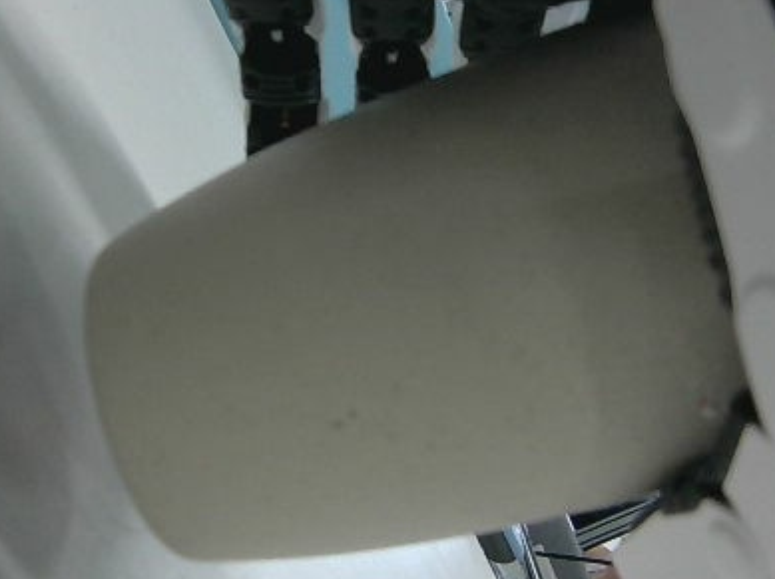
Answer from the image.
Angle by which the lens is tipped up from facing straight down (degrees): 85
